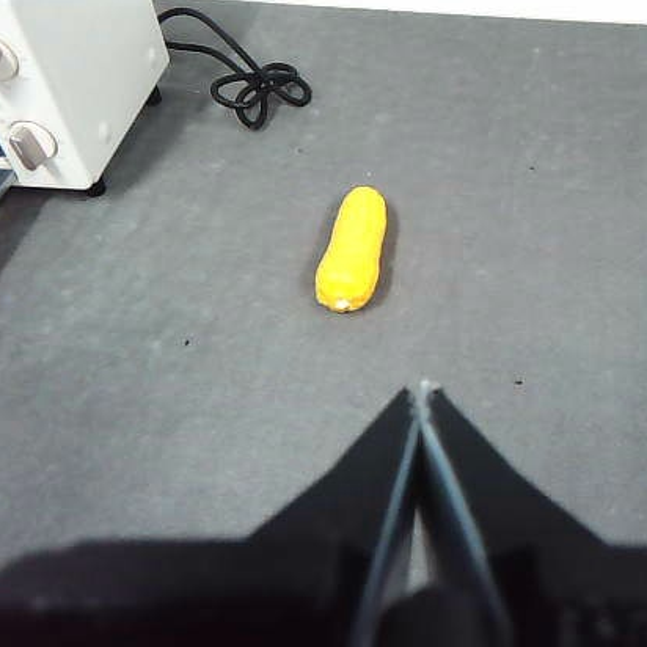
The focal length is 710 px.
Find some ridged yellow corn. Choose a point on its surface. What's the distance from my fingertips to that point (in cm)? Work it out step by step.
Where the fingertips would meet: pixel (424, 404), depth ~ 13.4 cm
Ridged yellow corn: pixel (350, 248), depth ~ 53.9 cm
Ahead = object depth - fingertip depth = 53.9 - 13.4 = 40.5 cm
Right of the fingertips ~ -5.7 cm
Down from the fingertips ~ -4.0 cm
Straight-line distance = sqrt(ahead**2 + right**2 + down**2) = sqrt(40.5**2 + (-5.7)**2 + (-4.0)**2) = 41.1 cm
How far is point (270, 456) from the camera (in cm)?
46.3
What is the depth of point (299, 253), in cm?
58.5
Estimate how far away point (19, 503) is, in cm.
43.9
